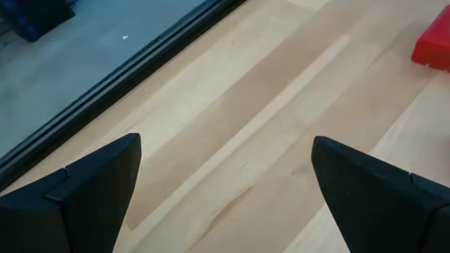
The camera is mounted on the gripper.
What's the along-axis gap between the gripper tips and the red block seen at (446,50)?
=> approx. 13.9 cm
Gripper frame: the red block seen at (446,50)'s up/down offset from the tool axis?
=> up: 1.2 cm
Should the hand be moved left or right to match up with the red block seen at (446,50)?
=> right
